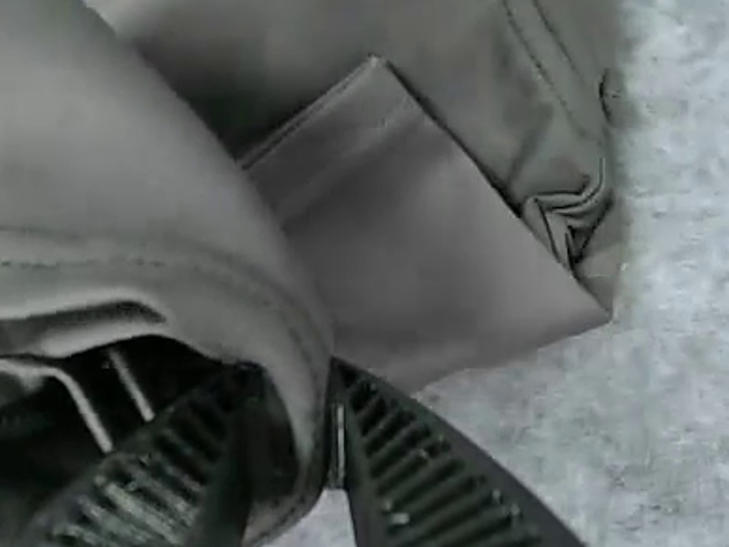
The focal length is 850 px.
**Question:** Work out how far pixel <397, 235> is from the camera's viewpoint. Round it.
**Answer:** around 22 centimeters

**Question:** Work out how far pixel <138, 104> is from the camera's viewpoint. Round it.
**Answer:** around 14 centimeters

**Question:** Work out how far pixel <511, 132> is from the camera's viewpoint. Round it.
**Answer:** around 23 centimeters

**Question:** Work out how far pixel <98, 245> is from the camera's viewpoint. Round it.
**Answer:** around 14 centimeters

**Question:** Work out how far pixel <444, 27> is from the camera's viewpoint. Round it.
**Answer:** around 22 centimeters

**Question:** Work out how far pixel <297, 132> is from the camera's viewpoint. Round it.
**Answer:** around 21 centimeters

